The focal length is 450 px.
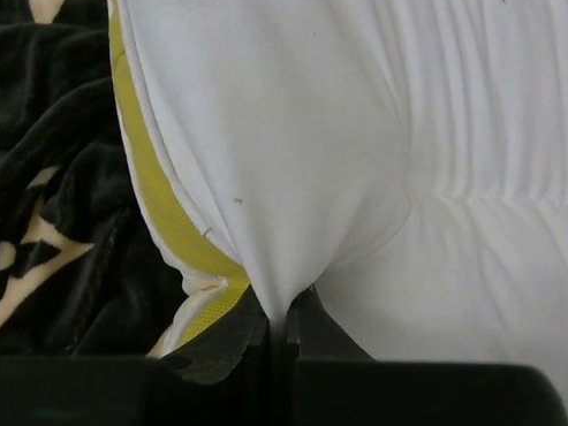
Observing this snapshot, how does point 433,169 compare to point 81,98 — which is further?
point 81,98

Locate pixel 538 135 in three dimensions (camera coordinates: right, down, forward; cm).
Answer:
(15.8, -4.8, 27.3)

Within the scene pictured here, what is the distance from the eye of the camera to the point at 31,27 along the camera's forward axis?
40.2 centimetres

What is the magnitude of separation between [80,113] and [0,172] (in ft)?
0.235

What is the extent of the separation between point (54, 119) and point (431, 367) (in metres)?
0.379

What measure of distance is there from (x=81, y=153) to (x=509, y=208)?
0.305 m

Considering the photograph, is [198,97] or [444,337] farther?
[444,337]

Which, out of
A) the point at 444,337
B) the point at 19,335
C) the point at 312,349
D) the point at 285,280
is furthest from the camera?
the point at 19,335

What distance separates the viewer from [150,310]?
1.069ft

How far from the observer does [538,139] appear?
0.895 ft

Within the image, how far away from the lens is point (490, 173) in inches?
10.37

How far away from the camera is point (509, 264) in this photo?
0.240 m

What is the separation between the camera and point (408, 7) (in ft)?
0.874

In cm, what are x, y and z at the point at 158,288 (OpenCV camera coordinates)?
(-9.2, 5.5, 33.4)

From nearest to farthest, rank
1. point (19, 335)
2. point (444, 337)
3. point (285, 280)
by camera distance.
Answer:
point (285, 280) → point (444, 337) → point (19, 335)

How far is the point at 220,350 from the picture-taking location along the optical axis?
8.2cm

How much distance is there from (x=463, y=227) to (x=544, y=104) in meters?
0.107

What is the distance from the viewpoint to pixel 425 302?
0.217 m

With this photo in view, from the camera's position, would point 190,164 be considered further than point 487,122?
No

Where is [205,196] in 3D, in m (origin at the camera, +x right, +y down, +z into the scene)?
(-0.023, -0.005, 0.134)

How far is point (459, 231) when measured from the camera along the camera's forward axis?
0.243 meters

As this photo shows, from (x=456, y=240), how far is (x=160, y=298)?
8.24 inches

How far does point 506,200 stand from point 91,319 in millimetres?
289
